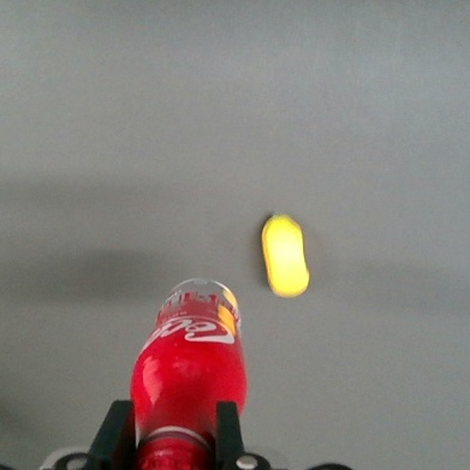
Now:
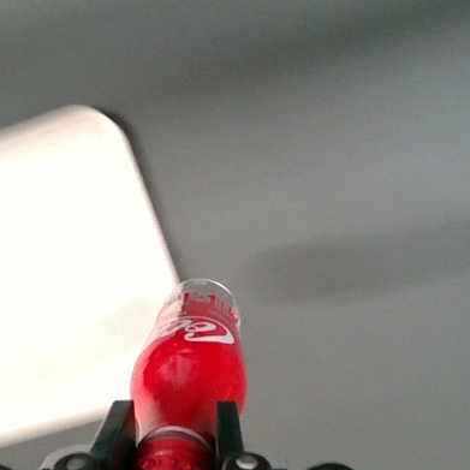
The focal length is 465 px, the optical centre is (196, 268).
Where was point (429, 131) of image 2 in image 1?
[140, 36]
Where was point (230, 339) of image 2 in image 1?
moved
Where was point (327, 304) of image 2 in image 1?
[33, 157]
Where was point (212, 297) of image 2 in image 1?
moved
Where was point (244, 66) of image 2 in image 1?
out of view
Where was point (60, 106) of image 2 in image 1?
out of view
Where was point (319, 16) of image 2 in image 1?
out of view
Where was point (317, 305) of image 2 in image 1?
[25, 155]
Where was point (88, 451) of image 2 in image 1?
on the gripper
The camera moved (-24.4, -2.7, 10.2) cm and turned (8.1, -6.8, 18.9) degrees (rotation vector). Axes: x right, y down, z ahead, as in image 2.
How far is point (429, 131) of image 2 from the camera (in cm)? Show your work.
Match in image 1: (140, 36)
Lens distortion: small
Corrected for the turn = (140, 36) rotated by (-8.1, 6.8, -18.9) degrees = (139, 134)
Parallax in x = 139 − 429 = -290 px
Pixels from centre = 139 − 196 = -57 px
Depth = (focal length × move right − pixels from centre × move ahead) ÷ parallax = (465 × (-24.4) − (-57) × 10.2) ÷ (-290) = (-11346 − (-581.4)) ÷ (-290) = -10764.6 ÷ (-290) = 37.1 cm
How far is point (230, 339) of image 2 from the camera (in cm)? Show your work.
Match in image 1: it moved, so can't triangulate
Estimated depth ≈ 18.9 cm
